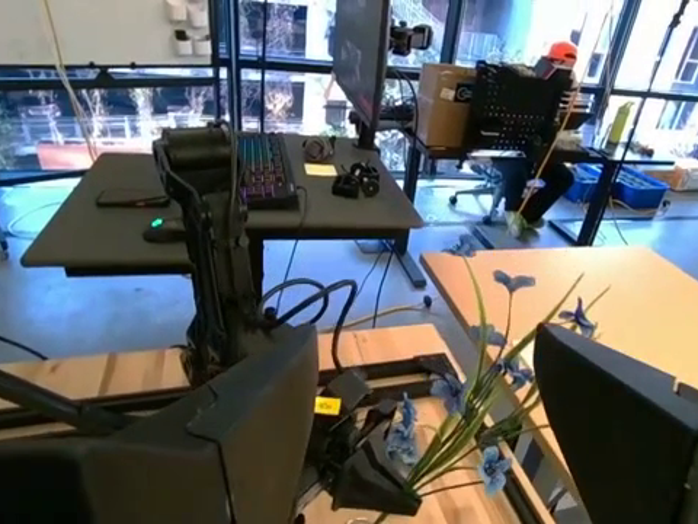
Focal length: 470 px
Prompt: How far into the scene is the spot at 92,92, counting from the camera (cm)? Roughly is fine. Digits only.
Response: 297

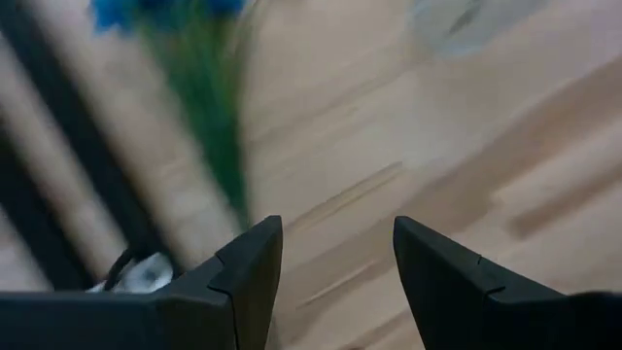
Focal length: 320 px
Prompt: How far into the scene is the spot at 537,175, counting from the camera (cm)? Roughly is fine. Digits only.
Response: 24

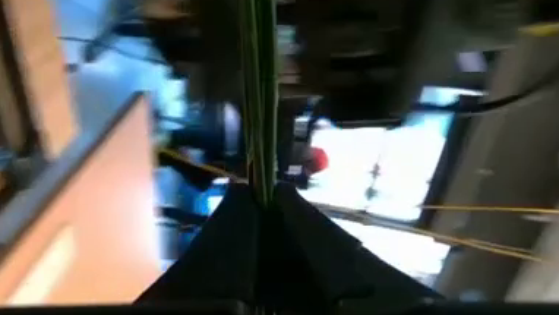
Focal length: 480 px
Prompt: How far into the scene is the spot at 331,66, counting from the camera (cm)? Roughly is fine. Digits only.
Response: 21

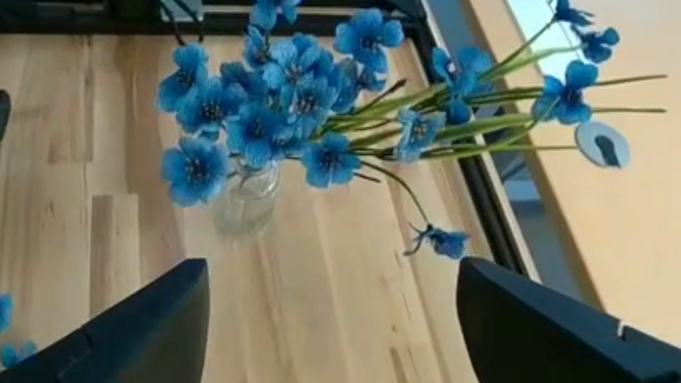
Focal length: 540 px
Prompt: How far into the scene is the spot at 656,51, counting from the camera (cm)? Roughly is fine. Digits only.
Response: 87

